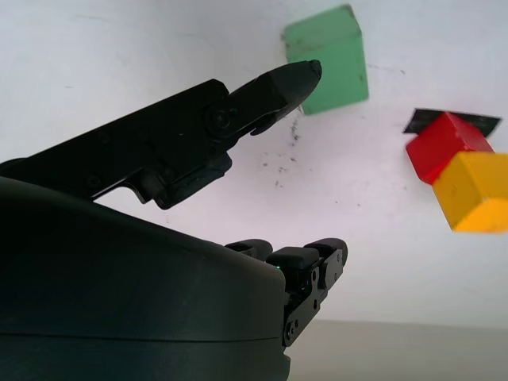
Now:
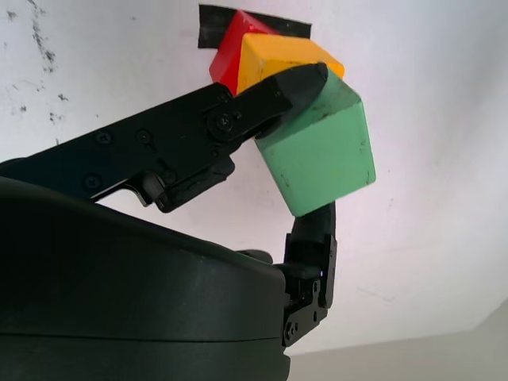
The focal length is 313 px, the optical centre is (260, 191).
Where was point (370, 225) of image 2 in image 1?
[494, 248]
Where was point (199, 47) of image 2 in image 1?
[403, 132]
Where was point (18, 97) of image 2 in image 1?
[267, 156]
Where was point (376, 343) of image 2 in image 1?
[462, 328]
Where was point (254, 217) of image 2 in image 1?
[396, 233]
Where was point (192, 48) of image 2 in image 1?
[397, 133]
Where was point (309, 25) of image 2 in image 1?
[498, 119]
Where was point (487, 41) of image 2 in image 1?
out of view
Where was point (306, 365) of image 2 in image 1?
[395, 333]
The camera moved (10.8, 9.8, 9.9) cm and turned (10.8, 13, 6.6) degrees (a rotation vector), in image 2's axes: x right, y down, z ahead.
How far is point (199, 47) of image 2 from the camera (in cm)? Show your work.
Same point in image 1: (403, 132)
Lens distortion: small
Corrected for the turn = (403, 132) rotated by (-10.8, -13, -6.6) degrees = (318, 183)
Disparity in y = 183 - 47 = 136 px
Pixels from centre = 183 - 191 = -8 px
Depth = (focal length * move down - pixels from centre * move ahead) / disparity = (313 * 9.8 - (-8) * 9.9) / 136 = (3067.4 - (-79.2)) / 136 = 3146.6 / 136 = 23.1 cm
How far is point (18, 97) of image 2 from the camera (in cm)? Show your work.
Same point in image 1: (267, 156)
Lens distortion: small
Corrected for the turn = (267, 156) rotated by (-10.8, -13, -6.6) degrees = (194, 219)
Disparity in x = 194 - 18 = 176 px
Pixels from centre = 194 - 260 = -66 px
Depth = (focal length * move right - pixels from centre * move ahead) / disparity = (313 * 10.8 - (-66) * 9.9) / 176 = (3380.4 - (-653.4)) / 176 = 4033.8 / 176 = 22.9 cm
